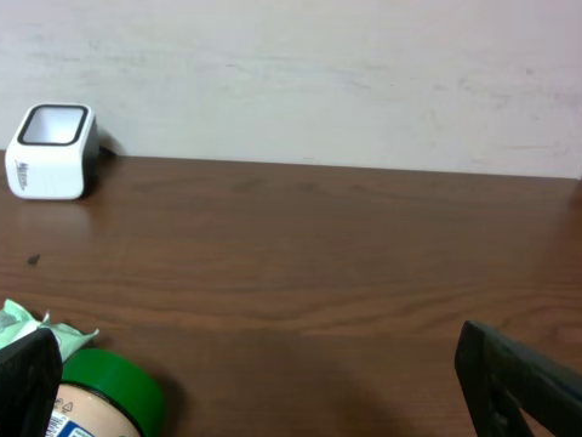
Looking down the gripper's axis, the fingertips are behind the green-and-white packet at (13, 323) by 0.149m.
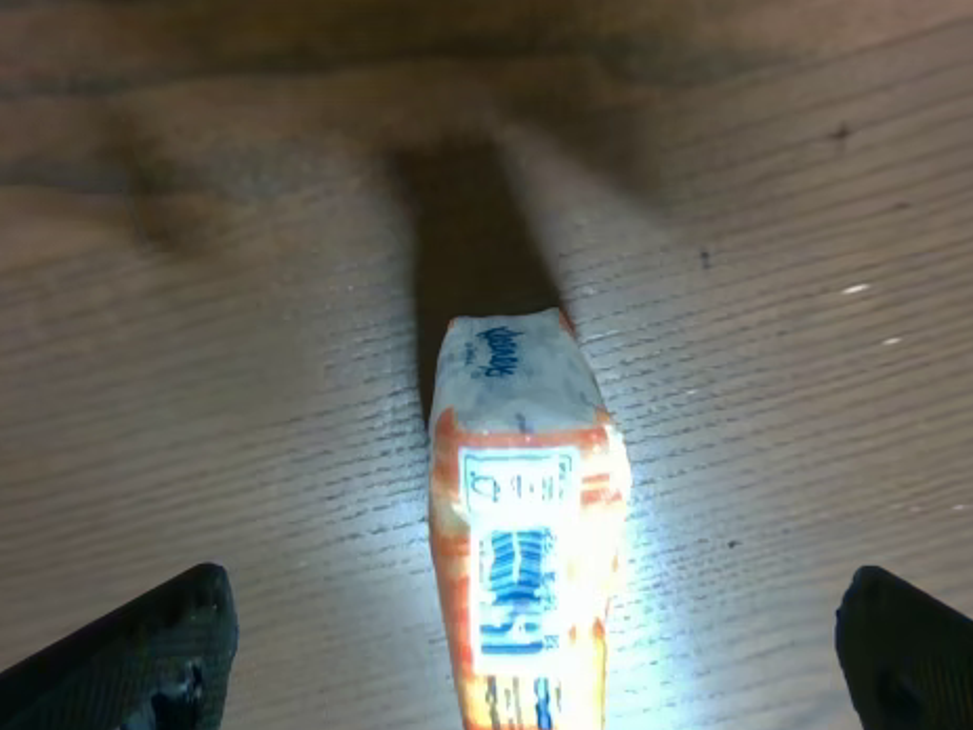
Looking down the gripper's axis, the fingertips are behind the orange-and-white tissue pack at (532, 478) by 0.014m.
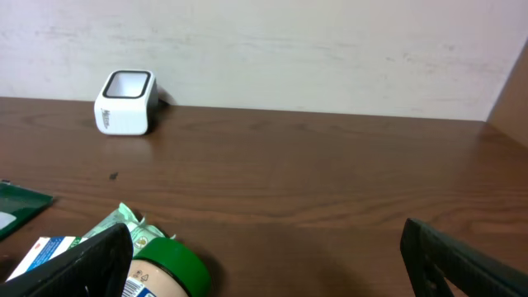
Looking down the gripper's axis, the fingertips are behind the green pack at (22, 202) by 0.190m.
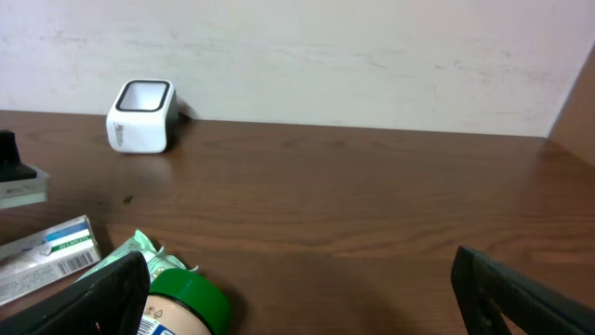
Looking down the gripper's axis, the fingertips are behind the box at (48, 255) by 0.136m.
